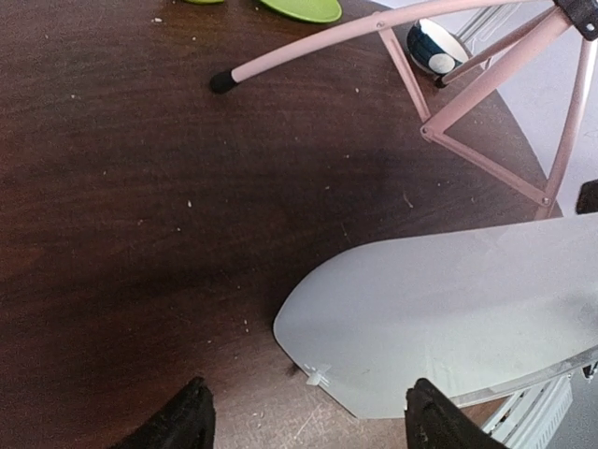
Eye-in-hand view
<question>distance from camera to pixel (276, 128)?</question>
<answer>279 millimetres</answer>
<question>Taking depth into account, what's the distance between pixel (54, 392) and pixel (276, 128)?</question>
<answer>275 millimetres</answer>
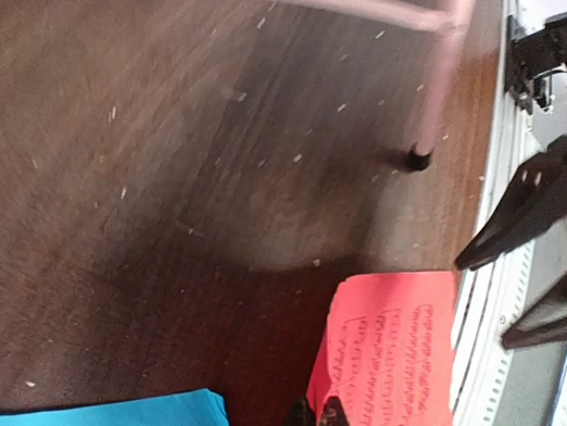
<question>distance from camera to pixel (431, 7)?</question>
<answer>367 millimetres</answer>
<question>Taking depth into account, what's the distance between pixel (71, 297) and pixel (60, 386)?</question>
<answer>51 millimetres</answer>
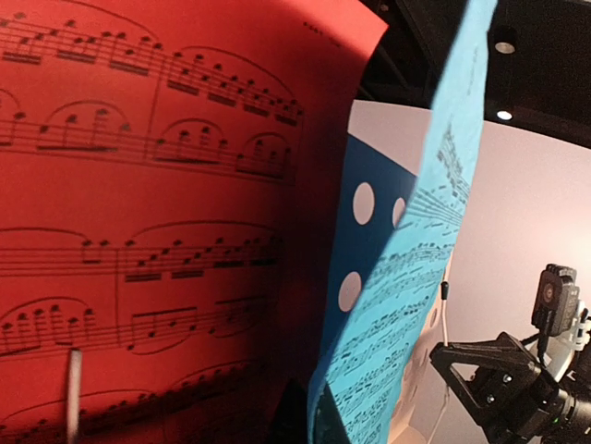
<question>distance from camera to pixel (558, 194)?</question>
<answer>483 millimetres</answer>
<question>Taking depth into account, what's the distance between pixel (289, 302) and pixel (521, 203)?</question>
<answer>622 millimetres</answer>
